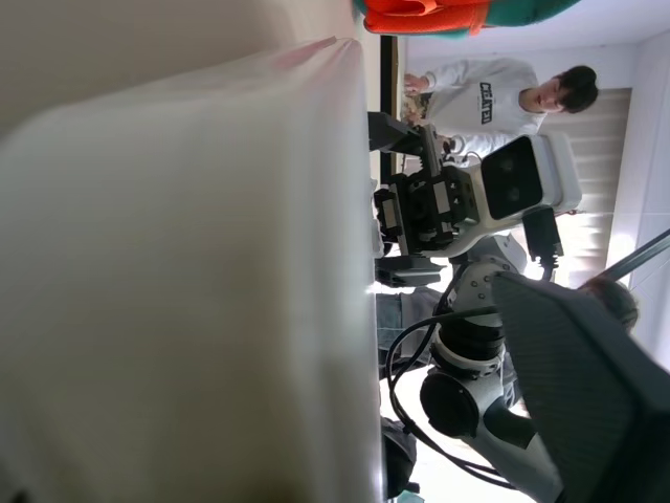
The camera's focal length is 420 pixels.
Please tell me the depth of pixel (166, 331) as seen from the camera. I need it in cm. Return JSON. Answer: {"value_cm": 7.1}
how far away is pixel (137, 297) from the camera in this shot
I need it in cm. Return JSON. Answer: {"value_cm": 7.0}
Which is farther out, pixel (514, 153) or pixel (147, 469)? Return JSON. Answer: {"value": "pixel (514, 153)"}
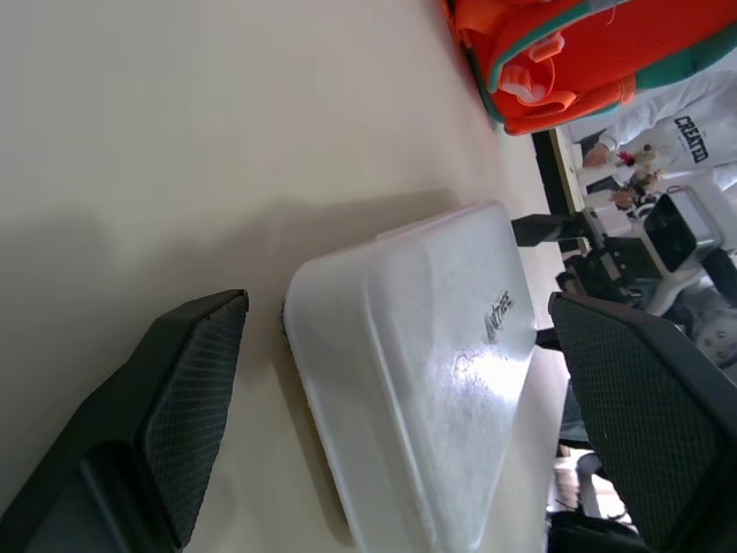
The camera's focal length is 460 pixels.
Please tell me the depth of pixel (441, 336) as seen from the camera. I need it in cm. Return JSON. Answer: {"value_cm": 11.3}
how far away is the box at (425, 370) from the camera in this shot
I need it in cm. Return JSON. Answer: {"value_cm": 9.9}
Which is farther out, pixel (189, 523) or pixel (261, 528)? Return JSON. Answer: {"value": "pixel (261, 528)"}
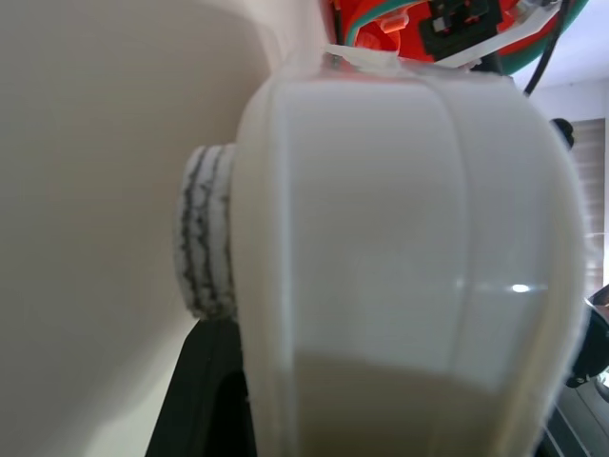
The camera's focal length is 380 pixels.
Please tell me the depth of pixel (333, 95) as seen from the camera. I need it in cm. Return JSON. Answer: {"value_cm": 6.3}
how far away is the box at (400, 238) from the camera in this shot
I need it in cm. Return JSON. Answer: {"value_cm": 5.6}
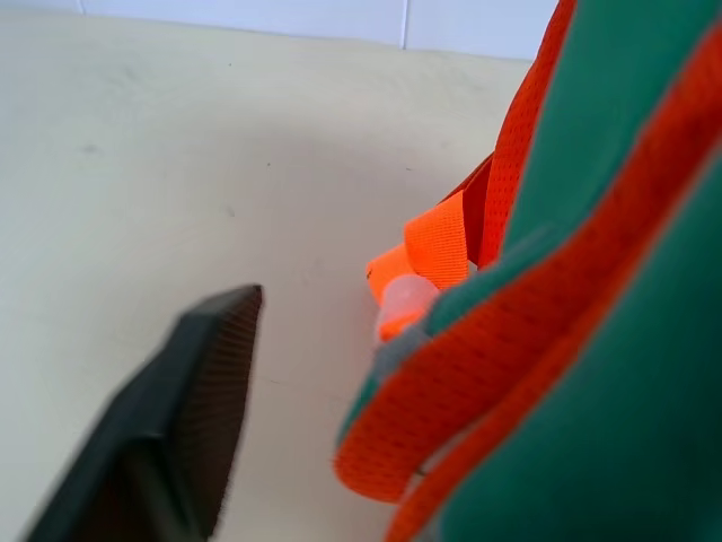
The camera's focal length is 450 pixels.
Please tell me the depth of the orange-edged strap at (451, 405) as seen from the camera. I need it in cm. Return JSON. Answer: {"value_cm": 6.8}
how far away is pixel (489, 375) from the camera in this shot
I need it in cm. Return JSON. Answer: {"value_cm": 6.5}
